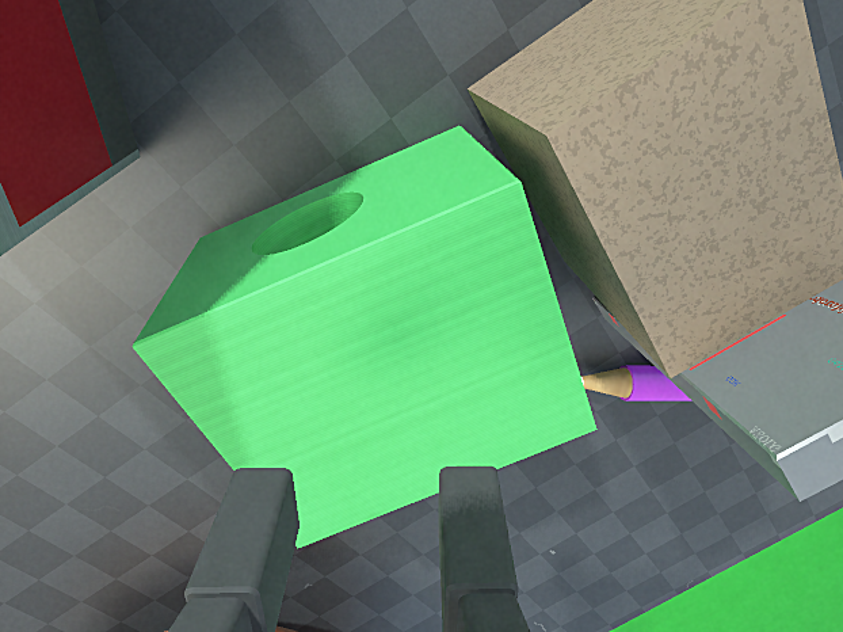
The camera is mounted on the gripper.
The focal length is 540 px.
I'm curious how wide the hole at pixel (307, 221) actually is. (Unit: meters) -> approx. 0.03 meters
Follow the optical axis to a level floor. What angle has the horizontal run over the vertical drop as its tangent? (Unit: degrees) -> approx. 30 degrees
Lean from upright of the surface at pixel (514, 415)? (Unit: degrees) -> approx. 90 degrees
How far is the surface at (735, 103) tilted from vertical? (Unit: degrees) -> approx. 90 degrees
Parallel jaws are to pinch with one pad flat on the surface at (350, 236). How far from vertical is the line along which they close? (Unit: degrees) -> approx. 90 degrees
